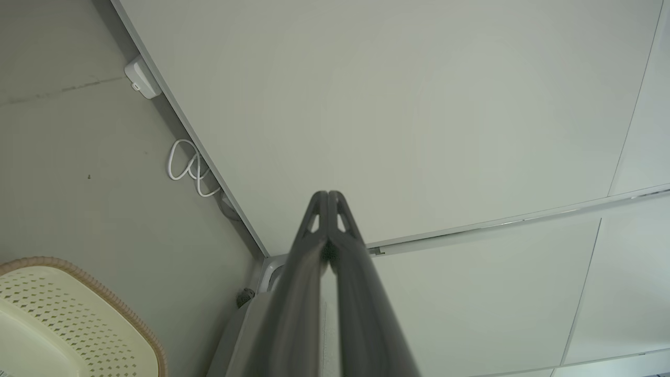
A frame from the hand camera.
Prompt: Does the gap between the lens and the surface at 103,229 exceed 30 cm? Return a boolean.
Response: True

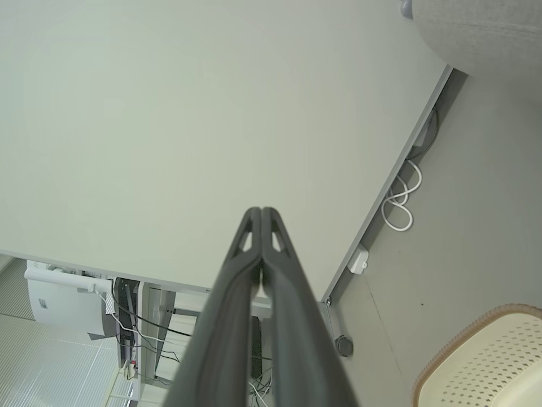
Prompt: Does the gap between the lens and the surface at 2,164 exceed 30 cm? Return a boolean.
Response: True

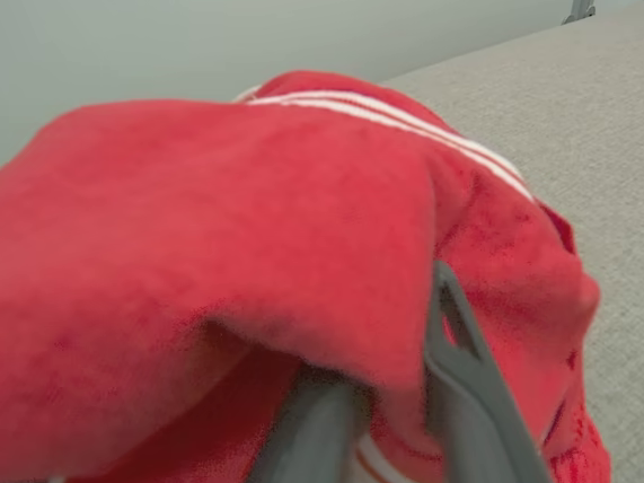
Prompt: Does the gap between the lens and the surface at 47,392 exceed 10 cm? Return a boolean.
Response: False

